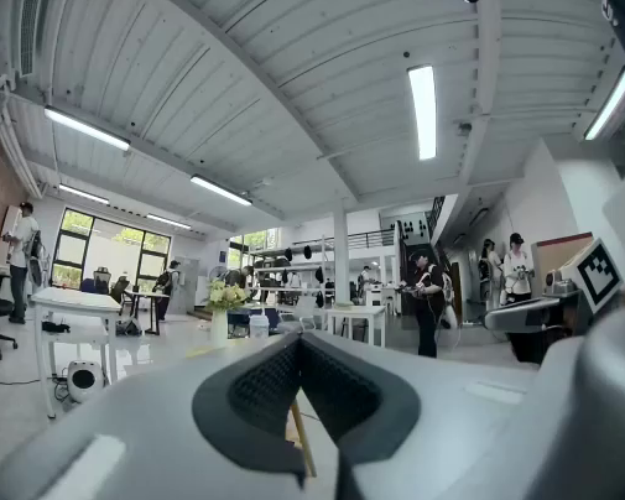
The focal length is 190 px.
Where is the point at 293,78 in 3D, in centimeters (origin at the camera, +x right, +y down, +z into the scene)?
(-15.8, -168.9, 142.6)

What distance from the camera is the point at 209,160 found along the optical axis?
8.431 feet

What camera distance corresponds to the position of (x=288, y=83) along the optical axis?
4.847ft

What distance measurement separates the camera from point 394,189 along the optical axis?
3592 mm

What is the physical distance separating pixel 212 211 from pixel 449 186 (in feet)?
17.968

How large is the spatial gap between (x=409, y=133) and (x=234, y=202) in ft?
12.178

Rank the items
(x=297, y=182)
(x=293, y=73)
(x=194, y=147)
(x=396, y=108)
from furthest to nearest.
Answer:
(x=297, y=182), (x=194, y=147), (x=396, y=108), (x=293, y=73)

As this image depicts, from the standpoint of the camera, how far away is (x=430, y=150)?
1.875 metres

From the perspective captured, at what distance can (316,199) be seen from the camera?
4100 mm

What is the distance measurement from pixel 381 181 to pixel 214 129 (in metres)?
2.934

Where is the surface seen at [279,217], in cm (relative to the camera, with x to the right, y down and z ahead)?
(-85.6, -84.4, 467.7)

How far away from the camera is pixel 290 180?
10.776 feet

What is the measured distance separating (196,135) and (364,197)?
3.282 meters

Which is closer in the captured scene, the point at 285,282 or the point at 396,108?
the point at 396,108

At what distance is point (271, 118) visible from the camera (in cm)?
192.2

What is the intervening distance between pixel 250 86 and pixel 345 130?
1268 millimetres

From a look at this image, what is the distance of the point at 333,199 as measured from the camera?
4.069 metres

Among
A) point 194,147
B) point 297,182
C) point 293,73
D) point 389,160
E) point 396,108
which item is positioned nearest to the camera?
point 293,73

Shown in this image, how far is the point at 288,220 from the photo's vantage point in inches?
186.50

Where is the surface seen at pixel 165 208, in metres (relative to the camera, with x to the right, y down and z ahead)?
(-3.576, -0.993, 3.716)

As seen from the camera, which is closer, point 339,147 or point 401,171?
point 339,147

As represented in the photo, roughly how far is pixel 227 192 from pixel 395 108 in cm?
274.9

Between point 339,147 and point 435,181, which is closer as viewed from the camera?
point 339,147
